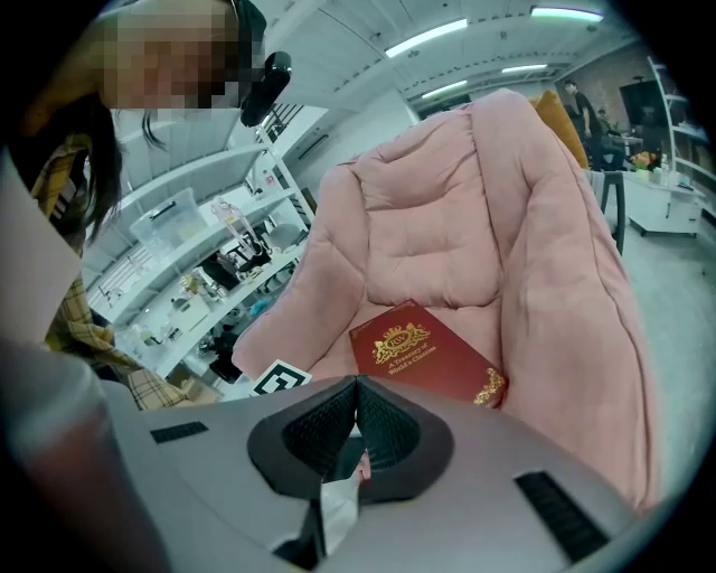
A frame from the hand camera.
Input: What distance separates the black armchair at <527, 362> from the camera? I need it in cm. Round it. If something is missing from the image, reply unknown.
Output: unknown
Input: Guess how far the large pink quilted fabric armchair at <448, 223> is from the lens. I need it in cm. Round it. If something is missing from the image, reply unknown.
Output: 36
